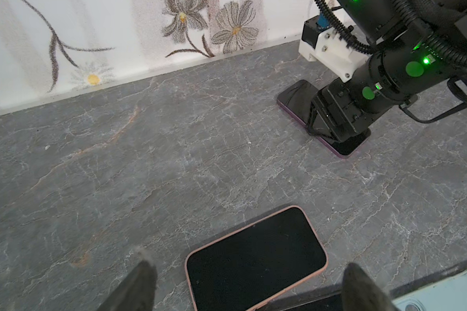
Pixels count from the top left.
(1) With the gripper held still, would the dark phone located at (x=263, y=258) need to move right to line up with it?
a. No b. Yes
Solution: a.
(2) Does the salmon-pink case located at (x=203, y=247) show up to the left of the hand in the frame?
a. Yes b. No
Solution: a.
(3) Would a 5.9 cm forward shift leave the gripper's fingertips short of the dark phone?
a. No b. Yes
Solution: b.
